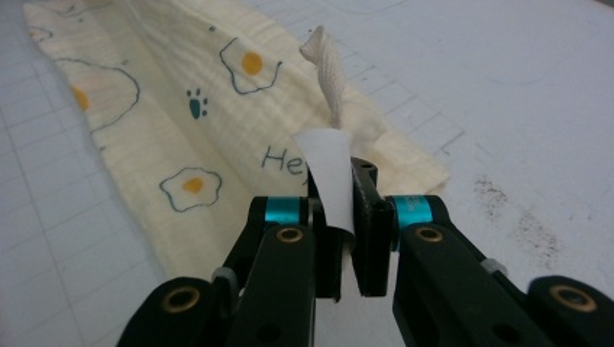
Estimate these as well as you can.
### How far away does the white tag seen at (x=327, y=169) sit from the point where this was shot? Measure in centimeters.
10.0 centimeters.

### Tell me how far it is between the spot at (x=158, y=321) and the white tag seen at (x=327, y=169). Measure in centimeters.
Looks like 6.3 centimeters.

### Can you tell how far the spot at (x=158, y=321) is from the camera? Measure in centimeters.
The depth is 5.0 centimeters.

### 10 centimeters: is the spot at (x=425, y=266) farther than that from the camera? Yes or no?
No

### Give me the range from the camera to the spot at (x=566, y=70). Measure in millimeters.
It's roughly 242 millimeters from the lens.

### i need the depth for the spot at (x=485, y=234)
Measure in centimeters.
Approximately 15.4 centimeters.

